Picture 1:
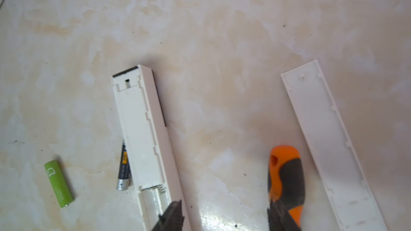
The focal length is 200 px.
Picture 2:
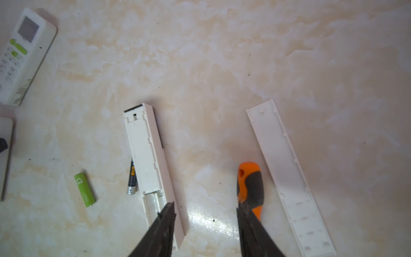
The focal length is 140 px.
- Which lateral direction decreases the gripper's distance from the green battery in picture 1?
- left
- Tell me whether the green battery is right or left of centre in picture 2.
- left
